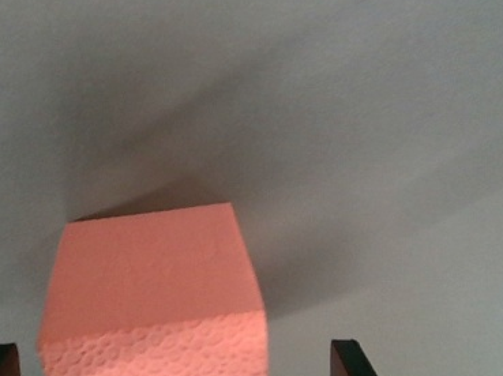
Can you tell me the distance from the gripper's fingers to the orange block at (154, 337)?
Approximately 3.8cm.
